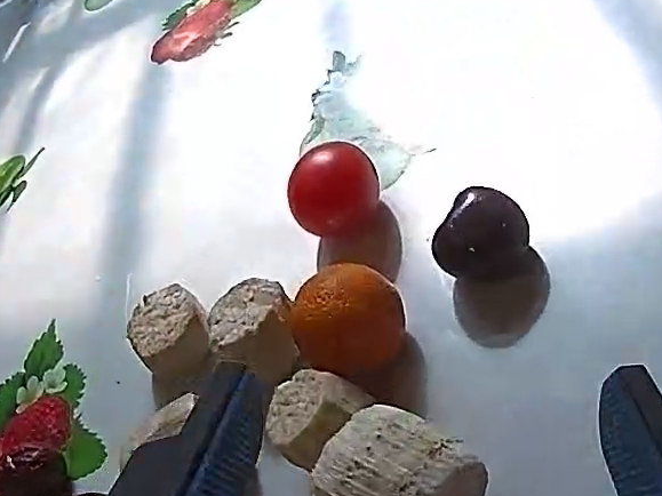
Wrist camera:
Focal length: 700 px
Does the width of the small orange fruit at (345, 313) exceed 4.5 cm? Nope.
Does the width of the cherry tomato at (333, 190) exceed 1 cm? Yep.
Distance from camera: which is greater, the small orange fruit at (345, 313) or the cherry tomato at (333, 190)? Probably the cherry tomato.
